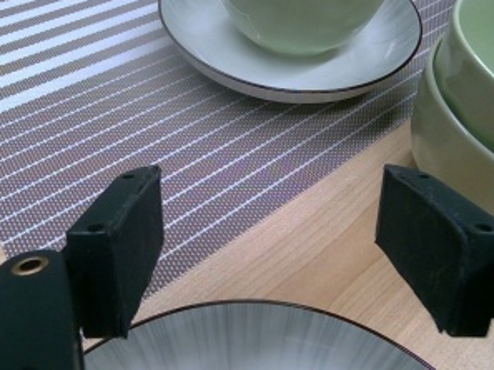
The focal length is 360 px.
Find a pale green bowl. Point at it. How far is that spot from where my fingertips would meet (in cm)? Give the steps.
Where the fingertips would meet: at (267, 194), depth ≈ 11.4 cm
Pale green bowl: at (301, 10), depth ≈ 19.8 cm
Forward = object depth − fingertip depth = 19.8 − 11.4 = 8.4 cm
Right of the fingertips ≈ 2.6 cm
Down from the fingertips ≈ -9.5 cm
Straight-line distance = √(forward² + right² + down²) = √(8.4² + 2.6² + (-9.5)²) = 12.9 cm
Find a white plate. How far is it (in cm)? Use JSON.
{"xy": [242, 334], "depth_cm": 12.7}
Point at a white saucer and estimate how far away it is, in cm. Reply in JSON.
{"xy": [328, 77], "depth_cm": 24.3}
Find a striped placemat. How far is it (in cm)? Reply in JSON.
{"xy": [75, 99], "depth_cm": 23.0}
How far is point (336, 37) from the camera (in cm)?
22.2
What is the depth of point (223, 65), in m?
0.245
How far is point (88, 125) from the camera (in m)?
0.218
